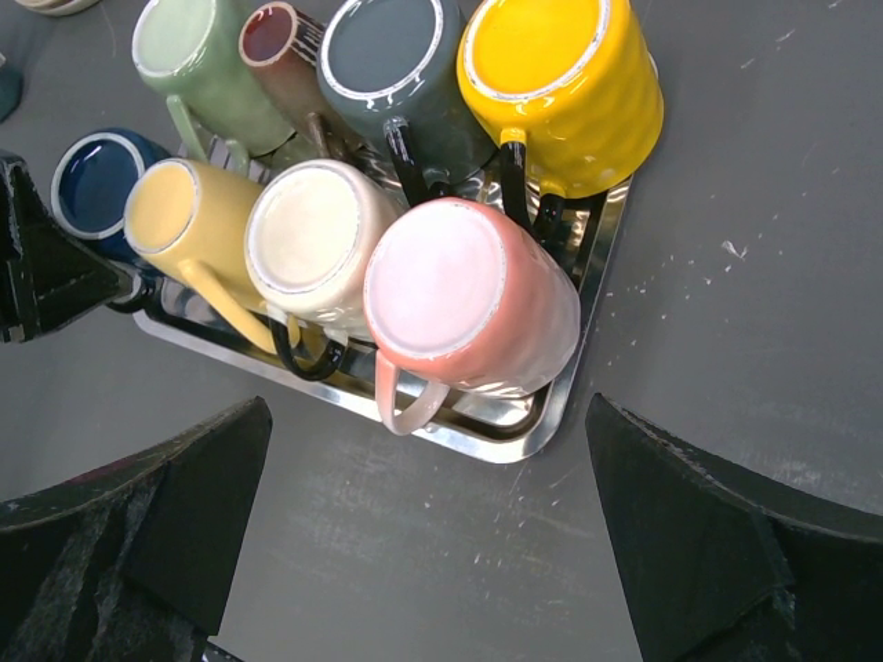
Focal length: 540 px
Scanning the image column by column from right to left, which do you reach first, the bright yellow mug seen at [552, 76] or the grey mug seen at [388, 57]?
the bright yellow mug
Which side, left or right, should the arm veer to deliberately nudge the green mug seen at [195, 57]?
left
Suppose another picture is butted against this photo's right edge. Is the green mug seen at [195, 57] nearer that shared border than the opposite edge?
no
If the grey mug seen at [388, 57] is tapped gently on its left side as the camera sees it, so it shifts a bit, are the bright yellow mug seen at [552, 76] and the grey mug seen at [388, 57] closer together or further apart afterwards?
closer together
